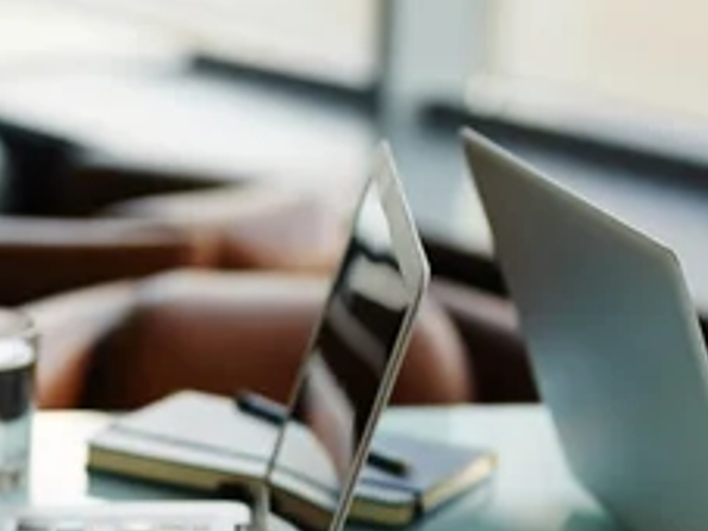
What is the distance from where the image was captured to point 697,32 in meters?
3.40

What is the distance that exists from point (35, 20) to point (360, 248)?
233 centimetres

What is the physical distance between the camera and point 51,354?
7.27 feet

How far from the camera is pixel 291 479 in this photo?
150 centimetres

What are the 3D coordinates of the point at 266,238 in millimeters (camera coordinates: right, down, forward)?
(-101, -31, 2722)

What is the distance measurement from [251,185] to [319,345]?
1.68 m

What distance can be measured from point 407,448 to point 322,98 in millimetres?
2322

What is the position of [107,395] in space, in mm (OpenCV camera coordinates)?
(-242, 127, 2311)

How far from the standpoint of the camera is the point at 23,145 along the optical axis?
381 centimetres

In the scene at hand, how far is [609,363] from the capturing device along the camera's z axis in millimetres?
1509

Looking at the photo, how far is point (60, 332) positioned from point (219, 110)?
5.66 ft

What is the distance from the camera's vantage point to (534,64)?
369 centimetres

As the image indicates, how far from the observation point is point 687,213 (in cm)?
315

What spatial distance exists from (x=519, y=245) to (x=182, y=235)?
1.01m

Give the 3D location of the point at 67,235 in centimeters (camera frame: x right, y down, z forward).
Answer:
(-31, -3, 259)

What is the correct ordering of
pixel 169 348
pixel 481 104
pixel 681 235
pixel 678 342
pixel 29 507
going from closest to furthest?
1. pixel 678 342
2. pixel 29 507
3. pixel 169 348
4. pixel 681 235
5. pixel 481 104

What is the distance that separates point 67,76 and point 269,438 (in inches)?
101

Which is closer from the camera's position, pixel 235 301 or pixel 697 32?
pixel 235 301

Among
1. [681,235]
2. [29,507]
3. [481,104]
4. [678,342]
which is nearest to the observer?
[678,342]

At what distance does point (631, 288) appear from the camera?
4.59 feet

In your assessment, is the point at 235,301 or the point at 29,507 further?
the point at 235,301

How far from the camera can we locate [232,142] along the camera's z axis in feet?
12.0
